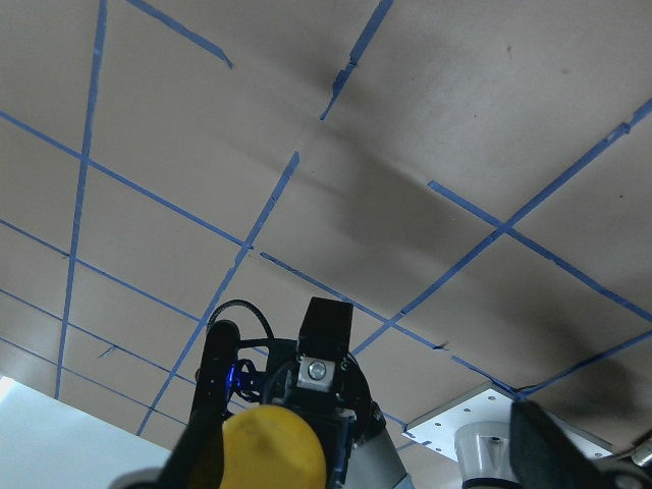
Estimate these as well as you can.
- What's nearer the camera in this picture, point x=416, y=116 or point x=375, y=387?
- Point x=416, y=116.
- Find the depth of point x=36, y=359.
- ~112.6 cm.
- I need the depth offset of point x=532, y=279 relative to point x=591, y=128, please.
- ~14.0 cm.
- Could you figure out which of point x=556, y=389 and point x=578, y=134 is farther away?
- Point x=556, y=389.
